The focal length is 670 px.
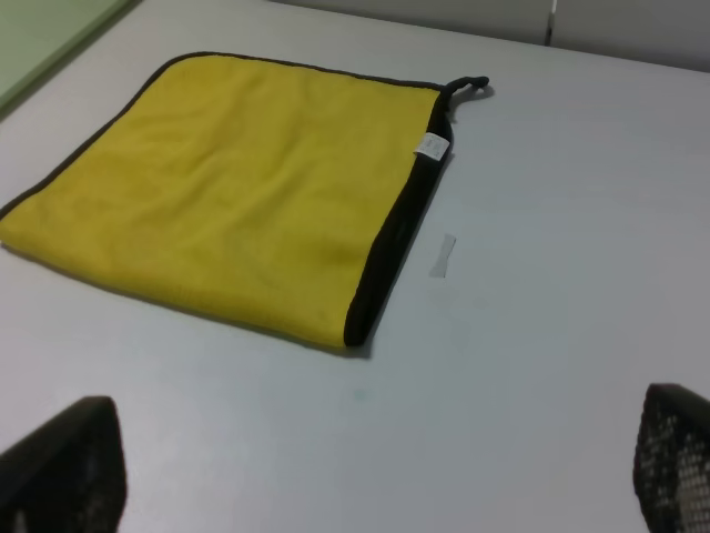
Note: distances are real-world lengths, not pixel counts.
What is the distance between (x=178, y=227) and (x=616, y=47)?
16.51 inches

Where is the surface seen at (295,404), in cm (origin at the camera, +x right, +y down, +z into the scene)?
(-3.3, 7.8, 38.7)

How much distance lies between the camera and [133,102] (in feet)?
1.871

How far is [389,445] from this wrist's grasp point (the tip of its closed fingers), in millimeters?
256

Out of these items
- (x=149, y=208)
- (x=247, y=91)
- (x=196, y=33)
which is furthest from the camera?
(x=196, y=33)

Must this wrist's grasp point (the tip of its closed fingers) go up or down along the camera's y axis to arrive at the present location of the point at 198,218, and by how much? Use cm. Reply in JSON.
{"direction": "up", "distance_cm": 6.7}

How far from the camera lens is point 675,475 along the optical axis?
0.353 feet

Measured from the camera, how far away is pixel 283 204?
1.570 feet

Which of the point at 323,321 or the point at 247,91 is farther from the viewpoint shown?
the point at 247,91

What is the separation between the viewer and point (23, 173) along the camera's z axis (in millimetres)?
536

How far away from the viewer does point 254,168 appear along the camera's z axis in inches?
19.92

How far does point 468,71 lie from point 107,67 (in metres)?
0.337

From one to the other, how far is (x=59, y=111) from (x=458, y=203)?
36.1 cm

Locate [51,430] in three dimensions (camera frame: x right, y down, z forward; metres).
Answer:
(-0.045, 0.024, 0.101)

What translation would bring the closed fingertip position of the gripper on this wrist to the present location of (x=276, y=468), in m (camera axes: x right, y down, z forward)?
(-0.046, 0.076, 0.243)

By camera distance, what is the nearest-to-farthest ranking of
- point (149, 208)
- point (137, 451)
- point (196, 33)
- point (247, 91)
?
point (137, 451)
point (149, 208)
point (247, 91)
point (196, 33)

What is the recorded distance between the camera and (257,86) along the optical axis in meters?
0.573

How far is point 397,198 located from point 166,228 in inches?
6.46

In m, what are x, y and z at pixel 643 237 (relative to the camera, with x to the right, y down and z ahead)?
(0.197, -0.023, 0.457)

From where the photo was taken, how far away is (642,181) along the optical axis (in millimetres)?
493

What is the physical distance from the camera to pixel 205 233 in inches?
18.17

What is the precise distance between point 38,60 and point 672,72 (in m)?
0.569

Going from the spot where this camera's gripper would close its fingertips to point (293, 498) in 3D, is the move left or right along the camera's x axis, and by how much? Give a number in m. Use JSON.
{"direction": "left", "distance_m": 0.036}

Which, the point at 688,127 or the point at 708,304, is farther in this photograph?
the point at 688,127

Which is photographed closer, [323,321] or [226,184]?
[323,321]

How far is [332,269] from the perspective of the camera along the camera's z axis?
0.437 meters

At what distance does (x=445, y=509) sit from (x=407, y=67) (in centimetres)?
40.6
